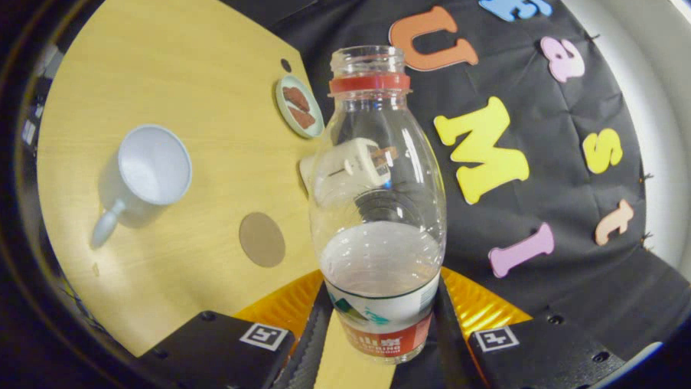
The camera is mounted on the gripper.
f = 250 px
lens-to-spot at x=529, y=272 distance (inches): 28.5
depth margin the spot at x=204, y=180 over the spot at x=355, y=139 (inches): 9.4
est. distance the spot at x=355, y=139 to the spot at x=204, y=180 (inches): 12.5
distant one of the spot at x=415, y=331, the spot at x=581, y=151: spot at x=581, y=151
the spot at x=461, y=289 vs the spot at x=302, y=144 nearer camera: spot at x=461, y=289
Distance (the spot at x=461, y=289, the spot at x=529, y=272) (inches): 36.5
